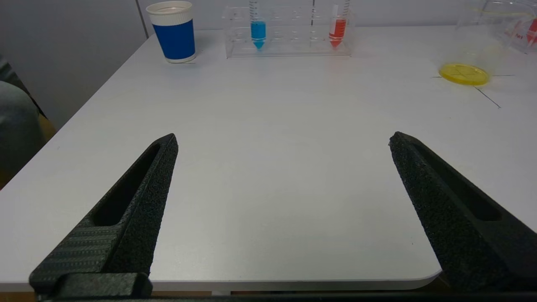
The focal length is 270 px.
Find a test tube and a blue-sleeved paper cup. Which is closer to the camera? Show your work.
Test tube: at (258, 24), depth ≈ 50.3 cm
Blue-sleeved paper cup: at (170, 13), depth ≈ 43.8 cm
Depths: 43.8 < 50.3
Answer: blue-sleeved paper cup
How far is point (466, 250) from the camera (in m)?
0.073
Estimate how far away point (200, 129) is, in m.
0.350
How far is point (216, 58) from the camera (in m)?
0.524
